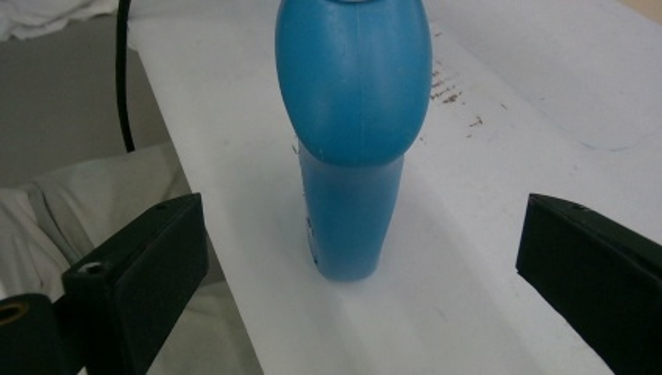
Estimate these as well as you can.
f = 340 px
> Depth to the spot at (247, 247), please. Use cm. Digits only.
24
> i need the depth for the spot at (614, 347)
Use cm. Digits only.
7
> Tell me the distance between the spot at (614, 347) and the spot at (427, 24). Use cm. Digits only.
10
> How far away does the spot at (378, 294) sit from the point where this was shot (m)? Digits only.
0.23
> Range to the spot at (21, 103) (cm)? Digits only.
123
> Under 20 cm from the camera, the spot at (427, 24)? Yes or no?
Yes
